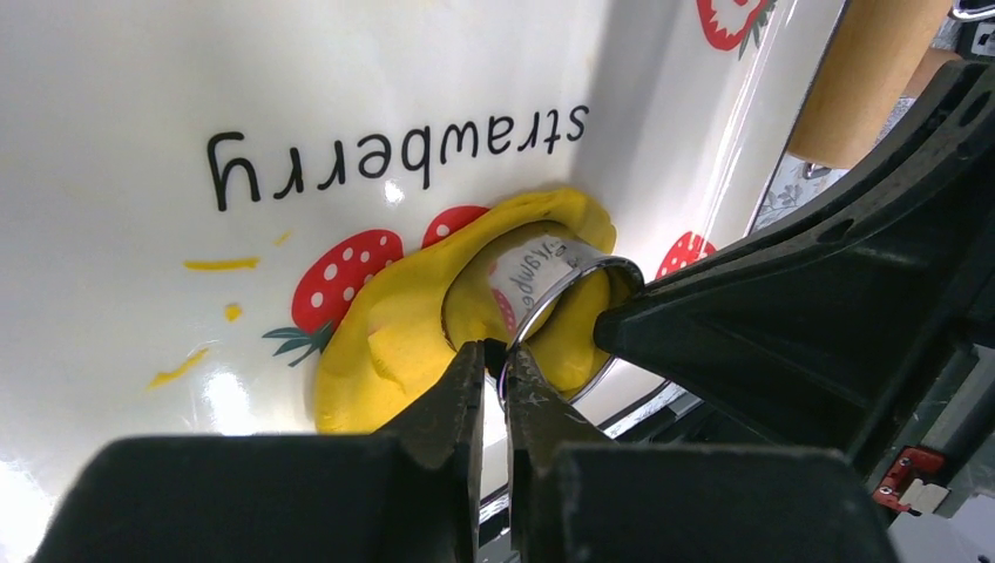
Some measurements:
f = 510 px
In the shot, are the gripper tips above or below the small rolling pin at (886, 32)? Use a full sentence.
The gripper tips appear below the small rolling pin at (886, 32) in the shot.
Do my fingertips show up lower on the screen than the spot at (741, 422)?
No.
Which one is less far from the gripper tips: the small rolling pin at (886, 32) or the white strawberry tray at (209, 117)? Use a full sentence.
Of the small rolling pin and the white strawberry tray, the fingers are closer to the white strawberry tray.
